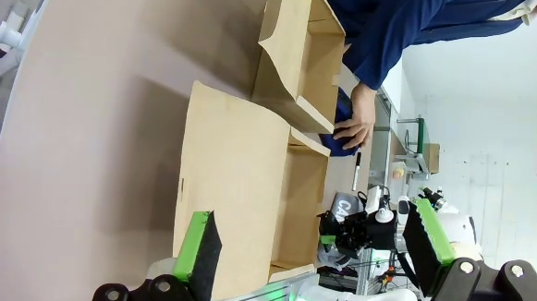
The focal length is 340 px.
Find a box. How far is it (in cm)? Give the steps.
Pixel: (253, 170)
Opposite edges: (237, 295), (261, 106)
Size in the image = √((261 - 237)² + (295 - 106)²) = 191 px
True size ≈ 24.5 cm
Depth = focal length · true size / size in the image = 340 · 24.5 / 191 = 43.6 cm
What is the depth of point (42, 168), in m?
0.254
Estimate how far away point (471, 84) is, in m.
3.218
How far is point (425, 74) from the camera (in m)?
3.297
